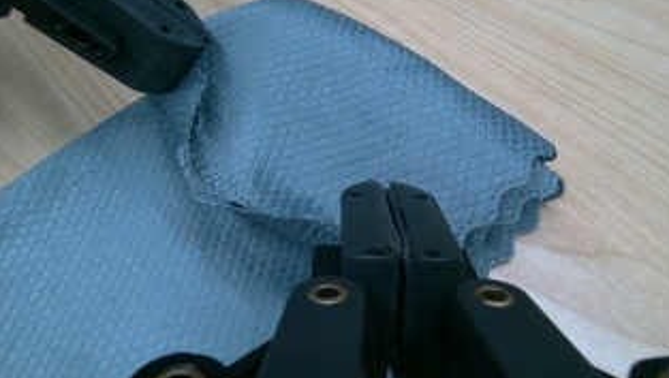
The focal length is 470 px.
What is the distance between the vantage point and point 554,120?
15.8cm

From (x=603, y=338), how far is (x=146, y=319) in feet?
0.382

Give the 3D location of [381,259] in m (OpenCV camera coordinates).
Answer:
(0.007, 0.011, 0.072)

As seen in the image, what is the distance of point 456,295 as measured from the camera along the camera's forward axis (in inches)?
2.70

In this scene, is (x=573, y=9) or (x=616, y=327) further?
(x=573, y=9)

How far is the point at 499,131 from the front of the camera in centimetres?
11.0

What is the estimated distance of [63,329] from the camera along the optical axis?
0.124 meters

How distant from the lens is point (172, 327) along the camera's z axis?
10.8cm

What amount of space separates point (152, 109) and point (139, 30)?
2.7 centimetres

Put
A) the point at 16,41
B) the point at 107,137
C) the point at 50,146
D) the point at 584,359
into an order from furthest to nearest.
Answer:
the point at 16,41 > the point at 50,146 > the point at 107,137 > the point at 584,359

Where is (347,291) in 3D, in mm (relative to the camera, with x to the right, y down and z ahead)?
(2, 15, 68)

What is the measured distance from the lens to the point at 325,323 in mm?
62

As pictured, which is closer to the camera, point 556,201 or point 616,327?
point 616,327

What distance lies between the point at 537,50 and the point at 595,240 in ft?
0.262

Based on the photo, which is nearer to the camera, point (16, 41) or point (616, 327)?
point (616, 327)

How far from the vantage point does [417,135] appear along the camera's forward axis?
11.3 cm

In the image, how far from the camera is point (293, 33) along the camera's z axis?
135 mm

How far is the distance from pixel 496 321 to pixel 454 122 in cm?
6.2

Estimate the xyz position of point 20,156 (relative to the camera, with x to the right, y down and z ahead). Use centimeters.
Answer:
(-10.4, -1.1, 15.6)

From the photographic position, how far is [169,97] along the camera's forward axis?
0.454ft

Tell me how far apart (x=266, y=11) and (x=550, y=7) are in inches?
4.70

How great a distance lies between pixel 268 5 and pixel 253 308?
0.302 ft

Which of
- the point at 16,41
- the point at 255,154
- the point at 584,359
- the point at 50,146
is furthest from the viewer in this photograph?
the point at 16,41
